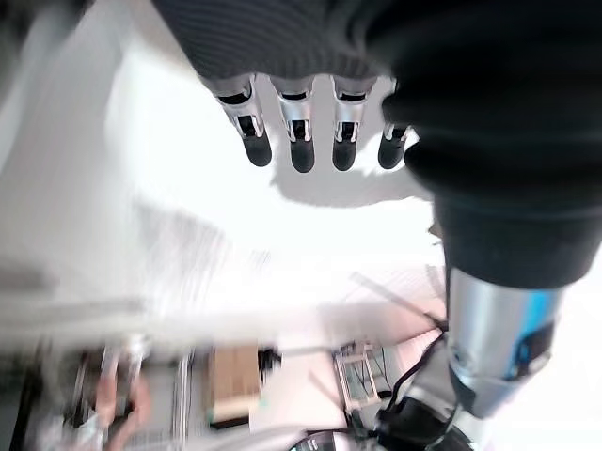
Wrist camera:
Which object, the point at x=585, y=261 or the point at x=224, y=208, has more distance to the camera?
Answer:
the point at x=224, y=208
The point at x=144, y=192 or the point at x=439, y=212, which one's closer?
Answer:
the point at x=439, y=212
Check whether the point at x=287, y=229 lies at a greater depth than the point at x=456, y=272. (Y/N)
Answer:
Y
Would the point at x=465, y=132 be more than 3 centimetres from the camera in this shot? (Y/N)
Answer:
Y
